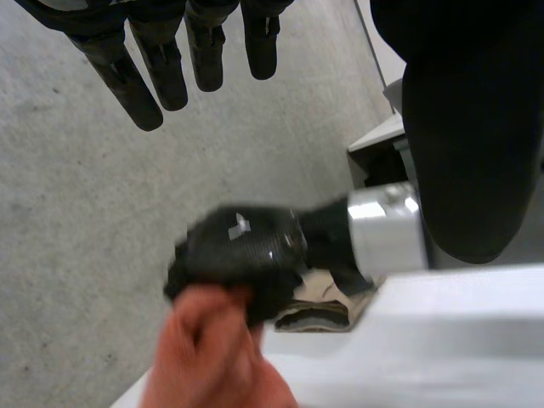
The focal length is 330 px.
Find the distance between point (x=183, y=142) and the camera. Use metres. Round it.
0.88 m

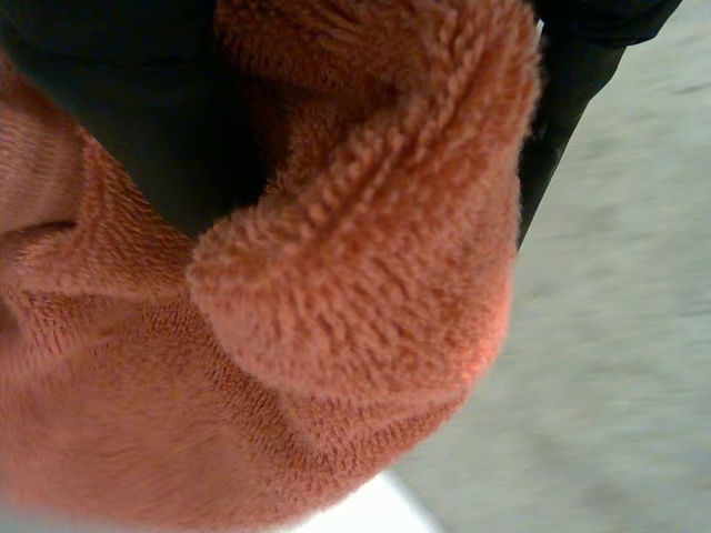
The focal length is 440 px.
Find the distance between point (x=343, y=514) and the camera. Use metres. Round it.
0.41 m

